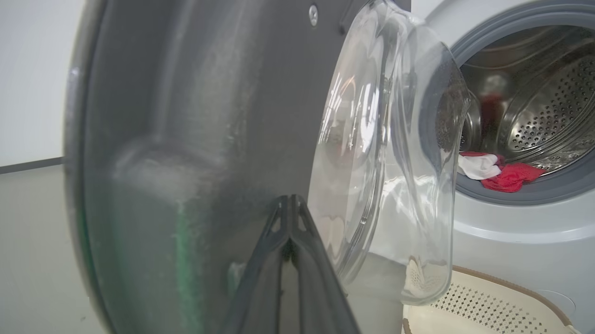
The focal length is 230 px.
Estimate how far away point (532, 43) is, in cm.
52.2
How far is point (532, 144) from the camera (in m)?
0.63
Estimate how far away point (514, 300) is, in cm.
45.9
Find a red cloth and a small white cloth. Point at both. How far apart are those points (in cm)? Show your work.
Red cloth: at (519, 173), depth ~ 43.5 cm
Small white cloth: at (478, 167), depth ~ 47.7 cm
Gap across the image ~ 5.6 cm
Depth gap = 47.7 - 43.5 = 4.2 cm
Total distance = sqrt(gap across the image**2 + depth gap**2) = sqrt(5.6**2 + 4.2**2) = 7.0 cm
